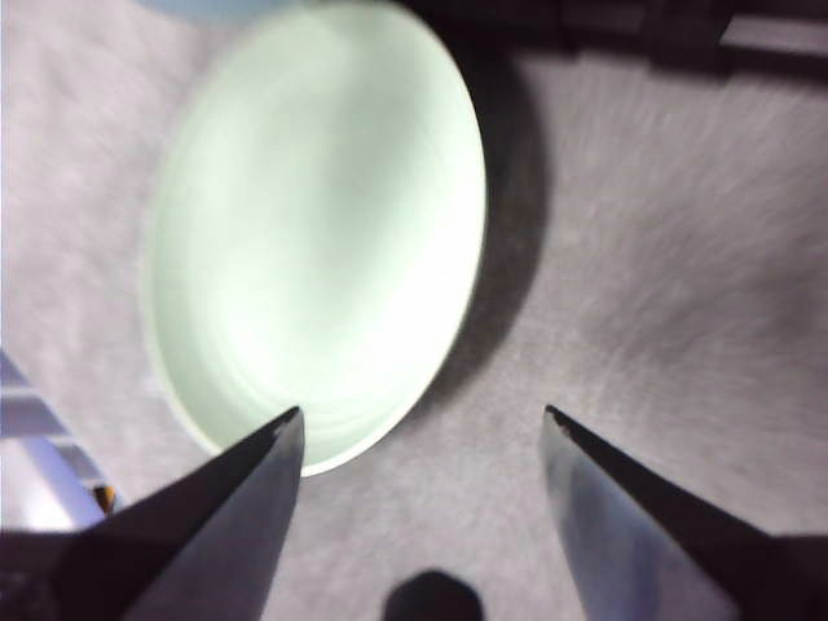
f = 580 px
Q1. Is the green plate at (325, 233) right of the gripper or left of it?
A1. left

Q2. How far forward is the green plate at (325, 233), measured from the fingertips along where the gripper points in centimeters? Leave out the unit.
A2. 14.7

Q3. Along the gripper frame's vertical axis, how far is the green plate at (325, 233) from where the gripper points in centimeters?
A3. up by 0.8

